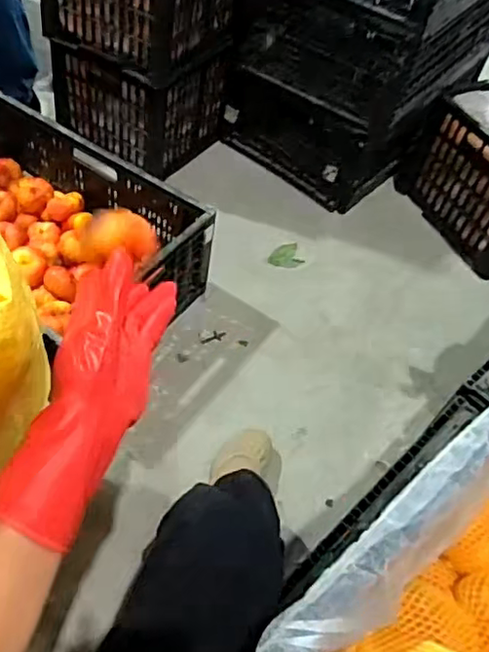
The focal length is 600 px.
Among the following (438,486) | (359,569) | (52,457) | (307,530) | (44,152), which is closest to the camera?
(52,457)

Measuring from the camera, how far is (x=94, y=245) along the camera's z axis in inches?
21.42

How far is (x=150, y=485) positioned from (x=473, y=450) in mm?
610

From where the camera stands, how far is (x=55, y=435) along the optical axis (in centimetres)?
37.5

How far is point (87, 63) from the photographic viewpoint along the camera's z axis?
1.412m

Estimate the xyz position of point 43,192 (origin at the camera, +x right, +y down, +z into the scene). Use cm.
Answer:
(-46.8, -31.1, 133.7)

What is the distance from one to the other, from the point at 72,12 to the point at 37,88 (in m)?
0.499

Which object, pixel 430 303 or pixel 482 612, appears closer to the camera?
pixel 482 612

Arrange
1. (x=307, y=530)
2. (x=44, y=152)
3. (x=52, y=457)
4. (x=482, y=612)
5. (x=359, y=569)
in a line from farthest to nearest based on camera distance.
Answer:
(x=44, y=152) > (x=307, y=530) > (x=482, y=612) > (x=359, y=569) > (x=52, y=457)

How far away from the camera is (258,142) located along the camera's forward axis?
165.3 cm

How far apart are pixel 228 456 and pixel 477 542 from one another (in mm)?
406

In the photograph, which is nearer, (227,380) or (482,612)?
(482,612)

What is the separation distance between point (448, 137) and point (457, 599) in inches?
42.11

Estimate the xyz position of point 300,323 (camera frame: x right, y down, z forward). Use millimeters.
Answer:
(110, -8, 1287)

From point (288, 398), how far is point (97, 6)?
93.8cm

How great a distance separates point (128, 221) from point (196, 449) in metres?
0.645

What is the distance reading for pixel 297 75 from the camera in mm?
1371

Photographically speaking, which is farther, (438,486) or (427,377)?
(427,377)

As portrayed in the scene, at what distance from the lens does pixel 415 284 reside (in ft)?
4.753

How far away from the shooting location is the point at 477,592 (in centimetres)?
67.6

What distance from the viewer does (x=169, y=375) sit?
1187 mm

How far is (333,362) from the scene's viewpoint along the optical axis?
48.75 inches

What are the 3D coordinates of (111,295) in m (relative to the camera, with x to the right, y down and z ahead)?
(-0.093, -0.022, 0.410)
